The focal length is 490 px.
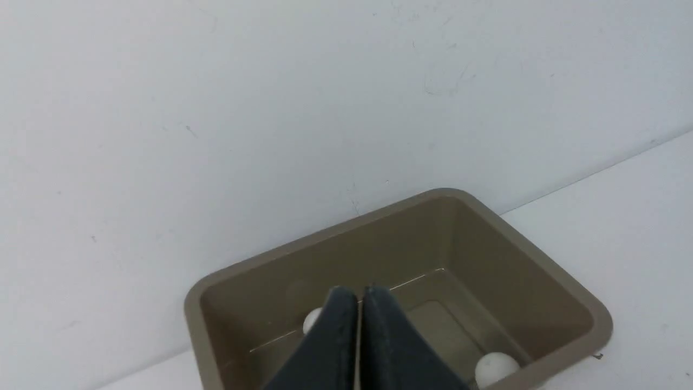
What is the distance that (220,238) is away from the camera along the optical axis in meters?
0.425

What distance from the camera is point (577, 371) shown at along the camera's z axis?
1.498 feet

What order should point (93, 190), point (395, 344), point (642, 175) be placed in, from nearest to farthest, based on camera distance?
1. point (395, 344)
2. point (93, 190)
3. point (642, 175)

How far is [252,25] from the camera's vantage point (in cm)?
33.7

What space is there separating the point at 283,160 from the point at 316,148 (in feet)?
0.102

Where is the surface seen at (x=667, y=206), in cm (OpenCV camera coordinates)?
(41.9, 0.7, 64.6)

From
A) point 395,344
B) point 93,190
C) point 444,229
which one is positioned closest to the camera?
point 395,344

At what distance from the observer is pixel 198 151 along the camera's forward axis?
369 millimetres

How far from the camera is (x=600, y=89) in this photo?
0.565m

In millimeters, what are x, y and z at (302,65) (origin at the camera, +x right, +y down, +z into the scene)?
(-35, -104, 373)

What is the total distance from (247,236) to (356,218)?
0.106 metres

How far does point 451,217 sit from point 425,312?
104 mm

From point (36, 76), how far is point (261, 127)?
0.494ft

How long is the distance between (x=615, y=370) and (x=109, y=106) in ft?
1.568

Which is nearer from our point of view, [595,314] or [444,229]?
[595,314]

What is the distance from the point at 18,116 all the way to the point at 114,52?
0.229 ft

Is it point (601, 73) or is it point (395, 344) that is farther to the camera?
point (601, 73)

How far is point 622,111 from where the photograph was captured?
610 mm

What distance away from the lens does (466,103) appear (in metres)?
0.478

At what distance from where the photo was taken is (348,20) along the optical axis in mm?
371

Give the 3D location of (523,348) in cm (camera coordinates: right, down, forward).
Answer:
(16.7, 14.0, 46.7)

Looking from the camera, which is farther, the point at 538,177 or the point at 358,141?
the point at 538,177

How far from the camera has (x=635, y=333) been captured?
487 millimetres
